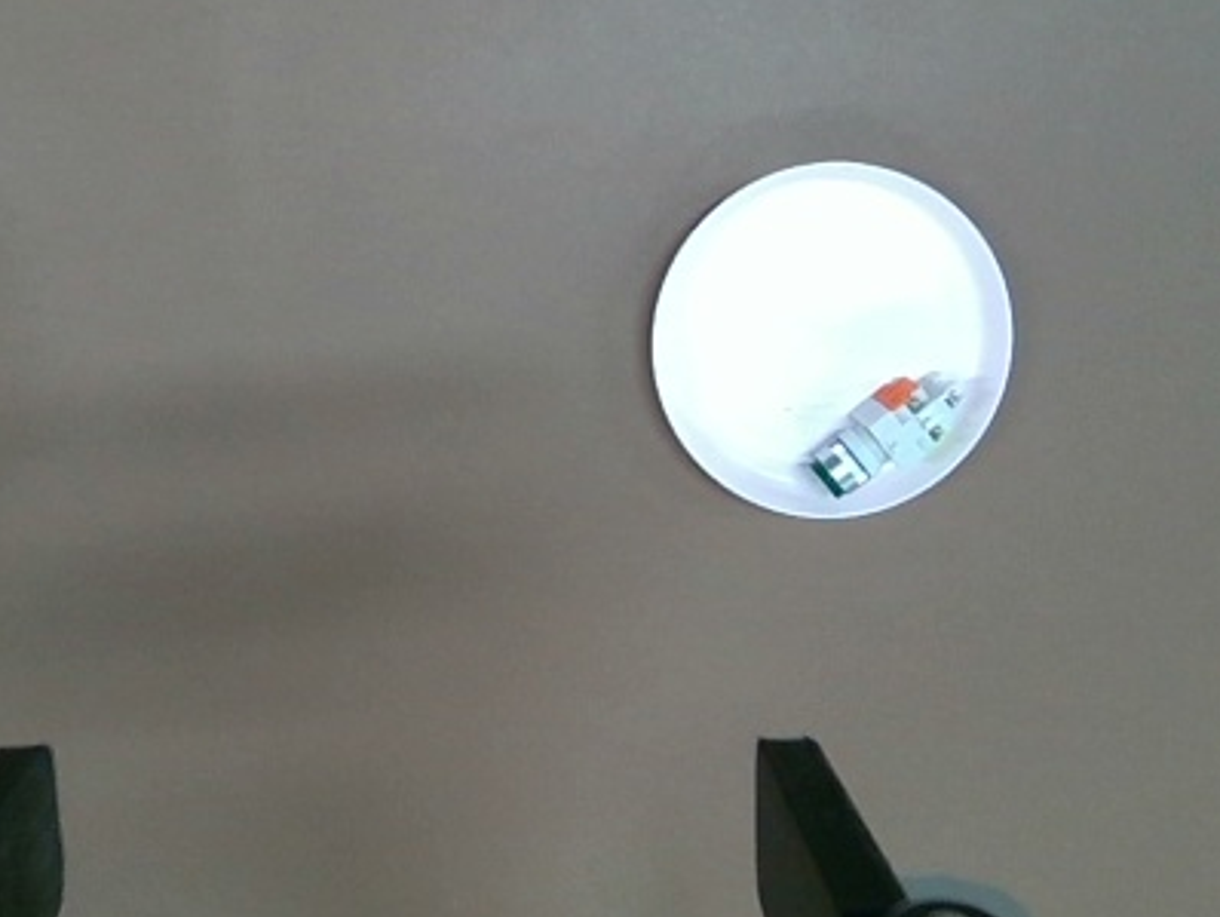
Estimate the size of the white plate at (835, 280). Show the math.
True size: about 18.4 cm
Opposite edges: (654, 340), (1013, 340)
Apparent size = 1013 - 654 = 359 px
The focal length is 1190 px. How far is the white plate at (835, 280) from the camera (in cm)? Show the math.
Distance = focal length * true size / apparent size = 1190 * 18.4 / 359 = 61.0 cm
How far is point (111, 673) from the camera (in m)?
0.659
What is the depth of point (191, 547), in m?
0.649
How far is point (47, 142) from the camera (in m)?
0.627
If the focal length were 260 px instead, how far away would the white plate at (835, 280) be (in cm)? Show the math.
Distance = focal length * true size / apparent size = 260 * 18.4 / 359 = 13.3 cm
